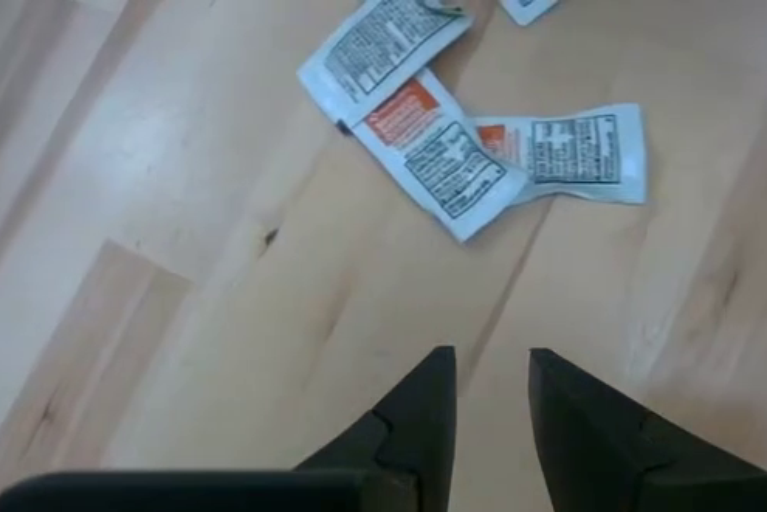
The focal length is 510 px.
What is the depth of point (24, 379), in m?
0.16
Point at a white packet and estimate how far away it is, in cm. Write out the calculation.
Position in the image: (419, 134)
Opposite edges: (406, 189), (473, 127)
Size in the image = sqrt((473 - 406)^2 + (189 - 127)^2) = 91 px
Real size: about 2.8 cm
Distance = focal length * real size / size in the image = 510 * 2.8 / 91 = 15.7 cm
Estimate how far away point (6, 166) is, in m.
0.18
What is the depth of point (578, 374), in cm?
9.1
